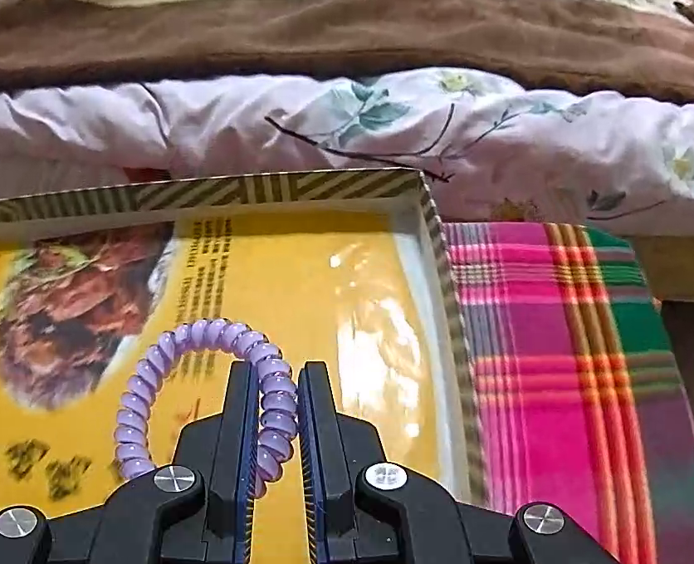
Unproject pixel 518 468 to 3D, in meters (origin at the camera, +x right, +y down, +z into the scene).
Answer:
(0.079, 0.084, 0.212)

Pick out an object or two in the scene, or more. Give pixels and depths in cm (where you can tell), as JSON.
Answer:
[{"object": "purple spiral hair tie", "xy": [189, 341]}, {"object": "shallow cardboard box", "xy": [194, 190], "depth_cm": 29.2}]

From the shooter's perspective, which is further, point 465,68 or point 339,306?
point 465,68

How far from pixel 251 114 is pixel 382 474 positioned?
1.563 feet

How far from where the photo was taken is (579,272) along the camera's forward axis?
28.3 cm

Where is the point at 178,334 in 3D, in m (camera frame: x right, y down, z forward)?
(-0.046, 0.015, 0.135)

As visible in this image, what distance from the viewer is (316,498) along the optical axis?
2.96 inches

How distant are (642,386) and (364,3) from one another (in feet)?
2.049

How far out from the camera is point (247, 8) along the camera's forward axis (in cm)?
65.8

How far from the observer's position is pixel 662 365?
24.0cm

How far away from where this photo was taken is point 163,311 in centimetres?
26.4

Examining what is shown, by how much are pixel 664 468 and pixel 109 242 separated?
34.4cm

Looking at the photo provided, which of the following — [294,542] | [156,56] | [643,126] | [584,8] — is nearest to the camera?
[294,542]

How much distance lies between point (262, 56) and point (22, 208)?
0.355 meters

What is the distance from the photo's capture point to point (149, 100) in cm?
51.9

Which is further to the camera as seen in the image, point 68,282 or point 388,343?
point 68,282

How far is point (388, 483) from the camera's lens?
0.075 m

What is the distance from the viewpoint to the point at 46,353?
24.5 cm
